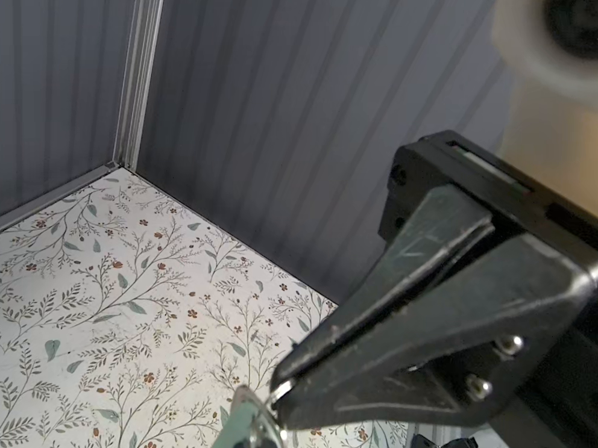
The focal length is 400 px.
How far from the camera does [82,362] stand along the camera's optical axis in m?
0.511

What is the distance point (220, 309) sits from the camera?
677 millimetres

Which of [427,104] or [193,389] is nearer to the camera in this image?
[193,389]

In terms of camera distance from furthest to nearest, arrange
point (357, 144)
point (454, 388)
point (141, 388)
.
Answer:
point (357, 144), point (141, 388), point (454, 388)

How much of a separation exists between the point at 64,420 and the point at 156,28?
629 millimetres

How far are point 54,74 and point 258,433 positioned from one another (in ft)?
2.269

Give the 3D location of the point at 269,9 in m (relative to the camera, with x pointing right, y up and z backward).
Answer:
(-0.052, 0.327, -0.666)

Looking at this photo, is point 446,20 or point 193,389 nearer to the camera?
point 193,389

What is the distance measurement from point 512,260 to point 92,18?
723 mm

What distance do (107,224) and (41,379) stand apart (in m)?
0.296

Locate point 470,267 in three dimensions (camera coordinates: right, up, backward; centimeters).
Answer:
(4.5, -1.1, -11.6)

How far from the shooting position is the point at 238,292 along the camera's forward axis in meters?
0.726

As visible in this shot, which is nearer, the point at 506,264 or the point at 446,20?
the point at 506,264

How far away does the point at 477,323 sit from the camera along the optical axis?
106 millimetres

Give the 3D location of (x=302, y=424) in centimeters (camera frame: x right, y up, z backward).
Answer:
(0.1, -5.2, -11.1)

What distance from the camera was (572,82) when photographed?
0.091m

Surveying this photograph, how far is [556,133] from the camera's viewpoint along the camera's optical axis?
4.86 inches

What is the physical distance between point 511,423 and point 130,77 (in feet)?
2.707

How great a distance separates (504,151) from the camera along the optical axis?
144 mm

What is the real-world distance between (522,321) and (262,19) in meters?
0.672

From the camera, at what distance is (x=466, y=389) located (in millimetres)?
132

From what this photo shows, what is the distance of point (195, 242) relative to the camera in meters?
0.772

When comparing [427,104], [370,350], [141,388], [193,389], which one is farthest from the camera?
[427,104]
